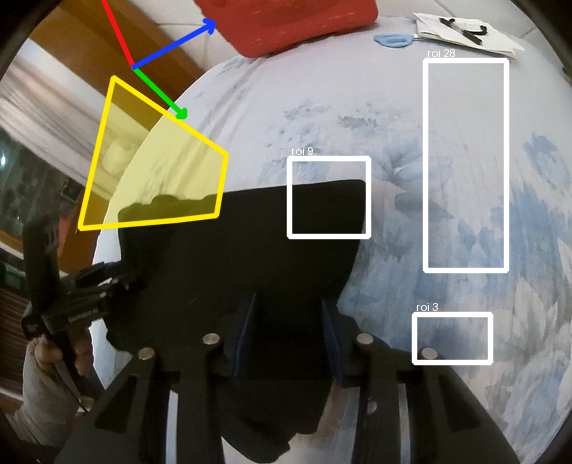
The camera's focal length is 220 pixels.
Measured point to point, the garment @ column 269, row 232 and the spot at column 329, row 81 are 21 centimeters apart.
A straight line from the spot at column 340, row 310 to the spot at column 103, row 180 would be 158 centimeters long.
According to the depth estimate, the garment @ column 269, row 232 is 15 centimeters from the camera.
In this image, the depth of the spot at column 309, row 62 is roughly 25 centimeters.
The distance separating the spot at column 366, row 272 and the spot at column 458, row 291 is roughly 6 centimeters.
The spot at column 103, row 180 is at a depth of 102 centimeters.
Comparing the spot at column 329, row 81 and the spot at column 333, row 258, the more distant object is the spot at column 329, row 81.
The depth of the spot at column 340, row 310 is 12 centimeters.
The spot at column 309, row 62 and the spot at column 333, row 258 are 31 centimeters apart.
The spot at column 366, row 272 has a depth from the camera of 13 centimeters.
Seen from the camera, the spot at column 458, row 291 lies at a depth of 9 centimeters.
